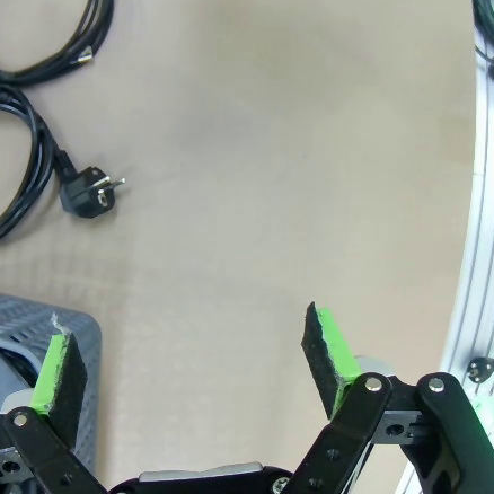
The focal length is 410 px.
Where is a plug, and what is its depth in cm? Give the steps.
Location: (87, 194)
Edge pixels: (71, 212), (92, 167)
Span in the image = √((92 - 71)² + (212 - 167)²) = 50 px
Physical span ≈ 3.8 cm
Distance = focal length × physical span / span in the image = 410 × 3.8 / 50 = 31.2 cm
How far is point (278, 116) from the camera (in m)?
0.318
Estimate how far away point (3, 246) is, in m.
0.339
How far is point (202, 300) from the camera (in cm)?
32.5
